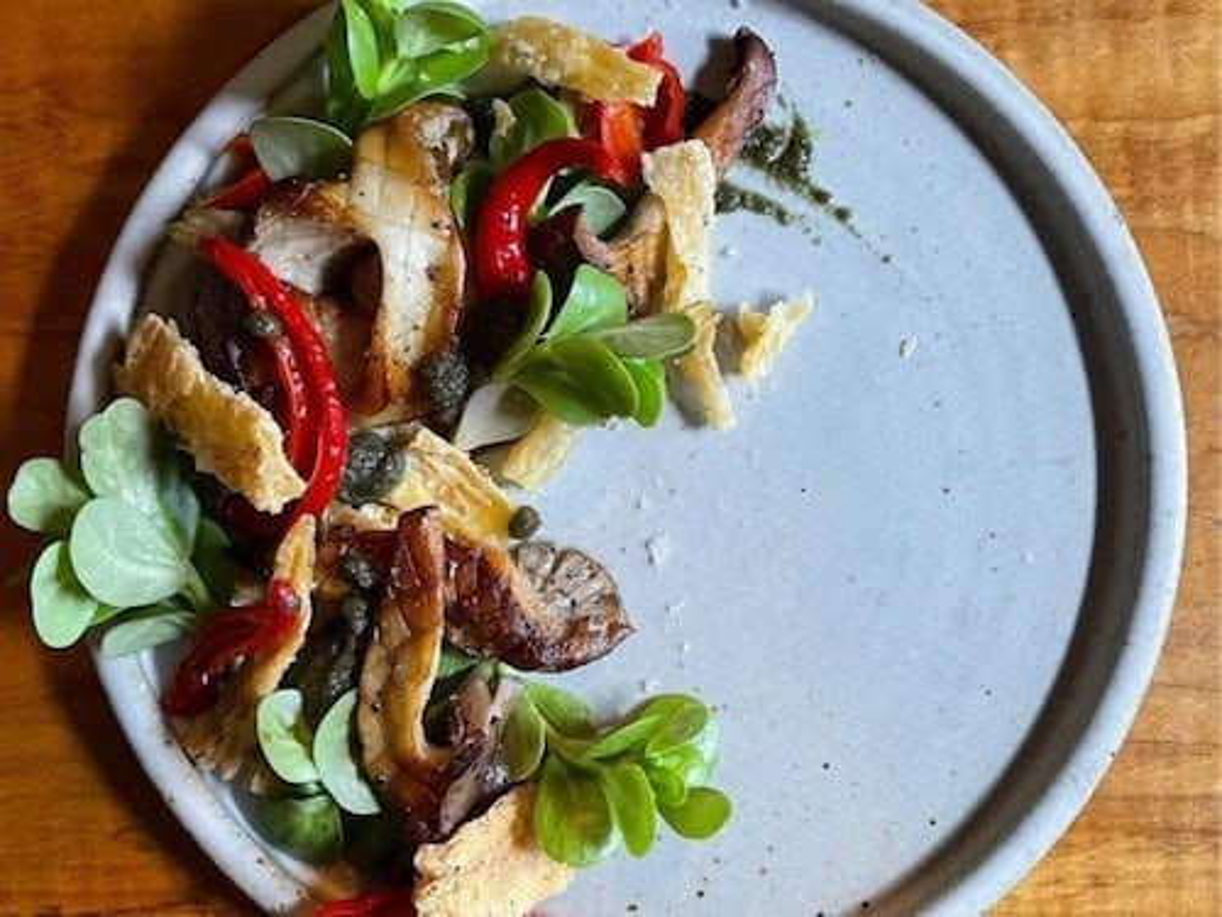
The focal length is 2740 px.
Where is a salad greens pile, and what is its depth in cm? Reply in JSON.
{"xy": [614, 773], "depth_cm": 55.9}
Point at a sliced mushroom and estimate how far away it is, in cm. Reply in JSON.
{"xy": [406, 678], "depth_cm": 55.9}
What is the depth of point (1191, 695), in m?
0.595
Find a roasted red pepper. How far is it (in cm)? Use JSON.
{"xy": [311, 377], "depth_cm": 56.1}
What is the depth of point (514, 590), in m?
0.564
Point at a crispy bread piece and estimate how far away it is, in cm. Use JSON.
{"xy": [692, 262], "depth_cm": 57.2}
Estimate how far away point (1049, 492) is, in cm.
58.8
